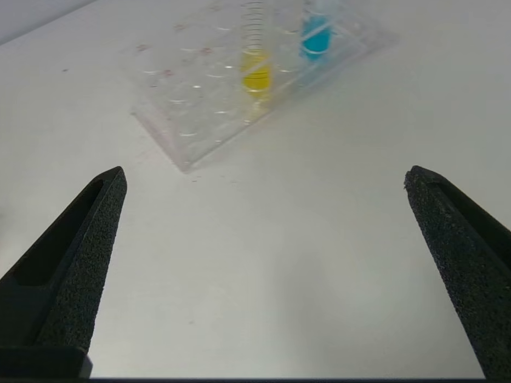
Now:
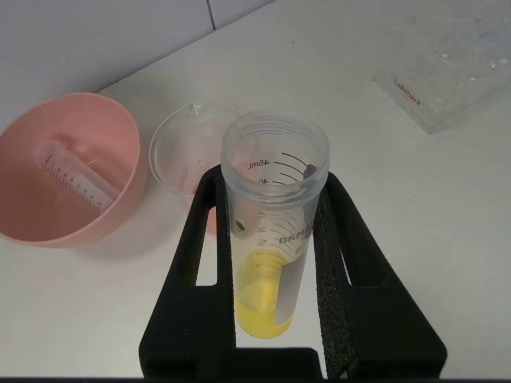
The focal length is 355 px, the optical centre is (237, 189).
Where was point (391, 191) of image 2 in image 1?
[134, 245]
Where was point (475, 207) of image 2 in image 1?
[222, 255]
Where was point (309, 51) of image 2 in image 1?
[68, 84]
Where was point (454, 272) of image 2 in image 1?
[192, 337]
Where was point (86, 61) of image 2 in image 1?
out of view
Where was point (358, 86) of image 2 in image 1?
[116, 123]
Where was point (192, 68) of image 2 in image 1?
out of view
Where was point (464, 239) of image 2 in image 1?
[207, 295]
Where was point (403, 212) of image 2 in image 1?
[145, 270]
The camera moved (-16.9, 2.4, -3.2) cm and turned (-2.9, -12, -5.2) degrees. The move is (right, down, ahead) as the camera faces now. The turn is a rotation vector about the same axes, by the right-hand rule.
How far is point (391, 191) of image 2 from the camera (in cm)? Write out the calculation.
Same point in image 1: (134, 245)
Lens distortion: small
Without the rotation = (134, 245) rotated by (2.9, 12, 5.2) degrees = (208, 219)
Parallax in x = 208 - 391 = -183 px
Pixels from centre = 208 - 237 = -29 px
Depth = (focal length * move right - pixels from centre * move ahead) / parallax = (355 * (-16.9) - (-29) * (-3.2)) / (-183) = (-5999.5 - 92.8) / (-183) = -6092.3 / (-183) = 33.3 cm
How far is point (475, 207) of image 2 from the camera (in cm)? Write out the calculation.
Same point in image 1: (222, 255)
Lens distortion: small
Without the rotation = (222, 255) rotated by (2.9, 12, 5.2) degrees = (291, 239)
Parallax in x = 291 - 475 = -184 px
Pixels from centre = 291 - 237 = 54 px
Depth = (focal length * move right - pixels from centre * move ahead) / parallax = (355 * (-16.9) - 54 * (-3.2)) / (-184) = (-5999.5 - (-172.8)) / (-184) = -5826.7 / (-184) = 31.7 cm
